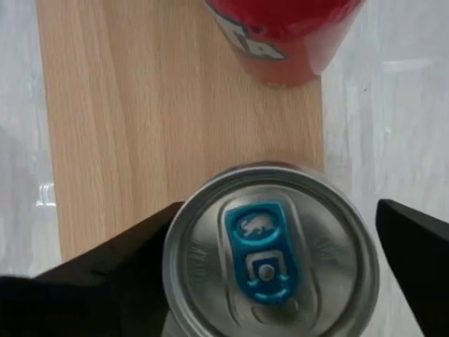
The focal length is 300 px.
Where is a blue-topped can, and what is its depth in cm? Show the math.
Pixel: (271, 271)
Opposite edges: (165, 249), (374, 249)
Size in pixels = 374 - 165 = 209 px
True size ≈ 5.0 cm
Depth = focal length × true size / size in pixels = 300 × 5.0 / 209 = 7.2 cm
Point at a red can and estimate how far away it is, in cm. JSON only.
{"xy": [284, 33], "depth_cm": 9.4}
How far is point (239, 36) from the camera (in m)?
0.106
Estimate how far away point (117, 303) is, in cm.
5.9
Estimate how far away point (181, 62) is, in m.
0.204
